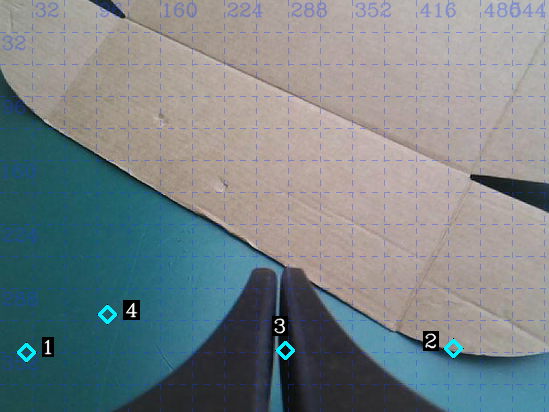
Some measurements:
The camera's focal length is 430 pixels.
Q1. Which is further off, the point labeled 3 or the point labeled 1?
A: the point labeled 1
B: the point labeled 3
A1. A: the point labeled 1

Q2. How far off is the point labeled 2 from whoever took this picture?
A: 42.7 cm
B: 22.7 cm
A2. B: 22.7 cm

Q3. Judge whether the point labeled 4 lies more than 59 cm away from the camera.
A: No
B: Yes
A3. A: No

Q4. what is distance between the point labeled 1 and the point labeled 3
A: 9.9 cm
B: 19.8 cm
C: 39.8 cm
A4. B: 19.8 cm

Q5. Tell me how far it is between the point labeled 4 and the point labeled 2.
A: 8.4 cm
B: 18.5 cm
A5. B: 18.5 cm

